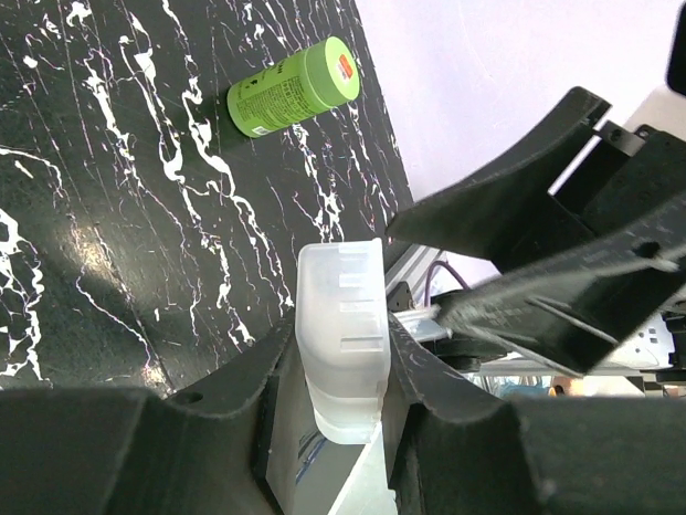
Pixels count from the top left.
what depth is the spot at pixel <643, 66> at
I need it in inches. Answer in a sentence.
Relative to the camera, the spot at pixel <643, 66> sits at a depth of 22in.
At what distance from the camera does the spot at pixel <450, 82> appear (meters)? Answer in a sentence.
The spot at pixel <450, 82> has a depth from the camera of 0.67m.
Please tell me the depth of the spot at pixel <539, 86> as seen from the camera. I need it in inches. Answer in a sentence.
The spot at pixel <539, 86> appears at a camera distance of 25in.
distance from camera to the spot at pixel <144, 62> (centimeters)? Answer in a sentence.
The depth of the spot at pixel <144, 62> is 31cm.
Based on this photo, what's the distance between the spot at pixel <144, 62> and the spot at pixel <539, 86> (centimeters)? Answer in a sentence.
The vector from the spot at pixel <144, 62> to the spot at pixel <539, 86> has a length of 55cm.
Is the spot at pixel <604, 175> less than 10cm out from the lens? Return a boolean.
false
